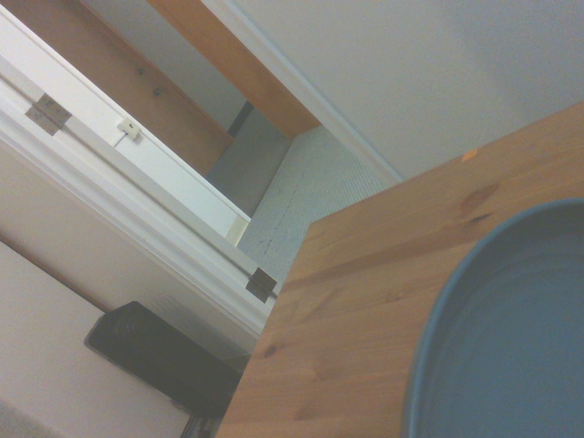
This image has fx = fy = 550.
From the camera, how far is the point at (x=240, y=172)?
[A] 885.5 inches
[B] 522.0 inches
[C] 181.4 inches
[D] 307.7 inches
C
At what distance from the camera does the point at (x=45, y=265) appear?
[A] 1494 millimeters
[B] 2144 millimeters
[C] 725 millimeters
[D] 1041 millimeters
B
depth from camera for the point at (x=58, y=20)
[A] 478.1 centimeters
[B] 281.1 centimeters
A
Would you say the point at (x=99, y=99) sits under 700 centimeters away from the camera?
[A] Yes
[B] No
A
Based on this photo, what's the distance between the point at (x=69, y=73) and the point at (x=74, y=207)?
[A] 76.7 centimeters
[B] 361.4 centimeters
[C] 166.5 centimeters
C
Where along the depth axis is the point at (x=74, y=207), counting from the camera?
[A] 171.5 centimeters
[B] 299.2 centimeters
A
